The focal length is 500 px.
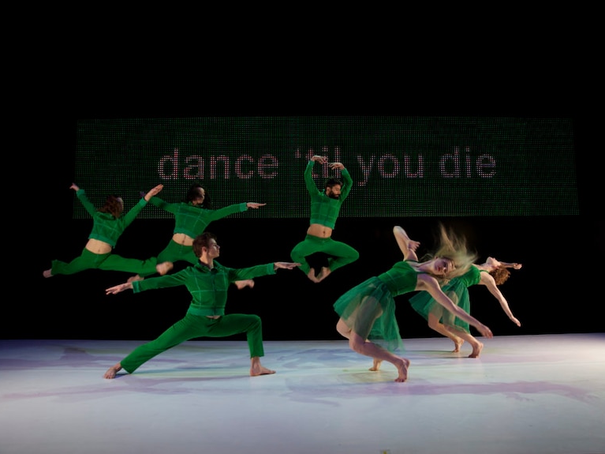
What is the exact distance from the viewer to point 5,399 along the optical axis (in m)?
2.96

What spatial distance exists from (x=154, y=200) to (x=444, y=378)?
3185 mm

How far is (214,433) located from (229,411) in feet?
1.19

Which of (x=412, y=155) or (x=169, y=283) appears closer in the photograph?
(x=169, y=283)

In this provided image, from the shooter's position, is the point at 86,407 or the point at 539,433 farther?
the point at 86,407

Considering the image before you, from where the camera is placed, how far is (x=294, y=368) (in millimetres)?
3935

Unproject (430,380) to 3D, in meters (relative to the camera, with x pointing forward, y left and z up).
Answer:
(3.40, -0.87, -1.04)

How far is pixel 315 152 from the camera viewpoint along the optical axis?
5553mm

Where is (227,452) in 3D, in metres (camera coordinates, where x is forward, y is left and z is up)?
(2.03, 0.30, -0.91)

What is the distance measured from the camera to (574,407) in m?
2.64

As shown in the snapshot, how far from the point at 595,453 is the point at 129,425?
6.60 feet

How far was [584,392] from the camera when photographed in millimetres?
2965

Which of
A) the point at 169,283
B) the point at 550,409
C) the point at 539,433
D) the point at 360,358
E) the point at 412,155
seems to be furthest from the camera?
the point at 412,155

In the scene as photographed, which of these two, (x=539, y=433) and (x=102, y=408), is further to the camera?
(x=102, y=408)

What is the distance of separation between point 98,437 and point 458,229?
461 cm

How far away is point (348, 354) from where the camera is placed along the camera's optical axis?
4.63m

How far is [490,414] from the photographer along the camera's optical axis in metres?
2.51

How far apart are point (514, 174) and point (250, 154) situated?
2.96m

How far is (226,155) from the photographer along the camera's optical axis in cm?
554

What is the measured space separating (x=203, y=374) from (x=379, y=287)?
146 centimetres

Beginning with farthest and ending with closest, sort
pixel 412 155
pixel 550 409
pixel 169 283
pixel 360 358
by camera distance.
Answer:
pixel 412 155, pixel 360 358, pixel 169 283, pixel 550 409

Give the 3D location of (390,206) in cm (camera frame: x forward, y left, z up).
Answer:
(551, -97, 23)

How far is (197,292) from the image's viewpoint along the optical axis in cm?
345
